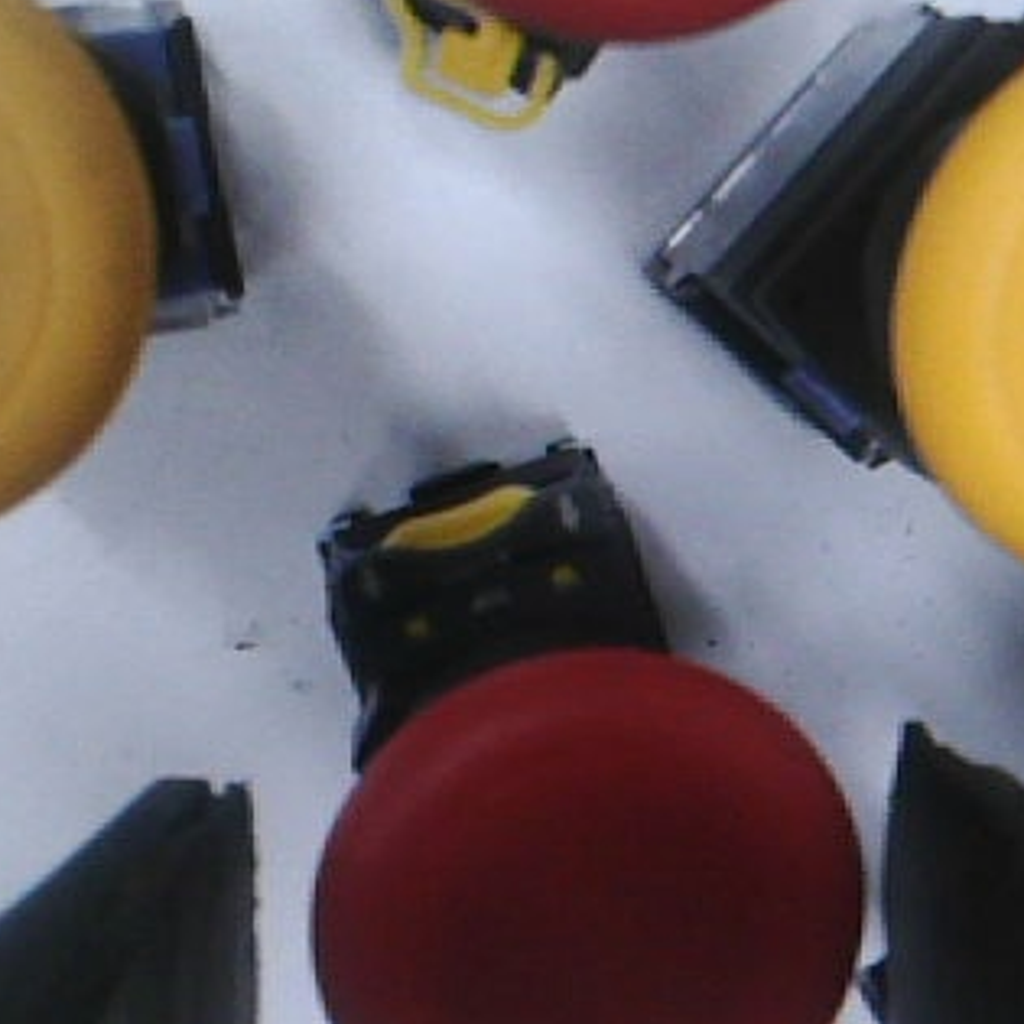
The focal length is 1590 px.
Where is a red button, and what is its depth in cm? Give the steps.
Pixel: (590, 895)
Edges: (316, 911), (859, 911)
Apparent span = 859 - 316 = 543 px
Real span: about 3.7 cm
Distance from the camera = focal length * real span / apparent span = 1590 * 3.7 / 543 = 10.8 cm
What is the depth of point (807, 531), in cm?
18.4
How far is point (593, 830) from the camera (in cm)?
10.6
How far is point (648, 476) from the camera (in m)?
0.179
